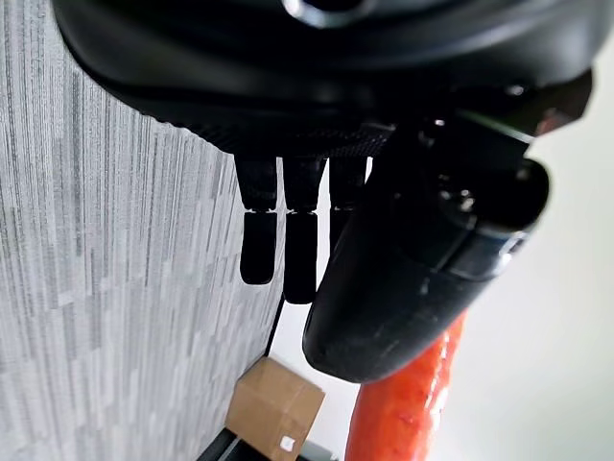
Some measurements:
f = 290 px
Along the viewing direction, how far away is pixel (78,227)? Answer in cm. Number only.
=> 71
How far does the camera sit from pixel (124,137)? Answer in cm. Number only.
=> 73
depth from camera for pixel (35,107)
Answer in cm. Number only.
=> 55
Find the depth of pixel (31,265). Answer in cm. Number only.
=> 65
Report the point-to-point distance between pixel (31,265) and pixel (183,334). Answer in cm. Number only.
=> 74
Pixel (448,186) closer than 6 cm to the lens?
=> yep
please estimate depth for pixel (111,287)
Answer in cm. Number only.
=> 86
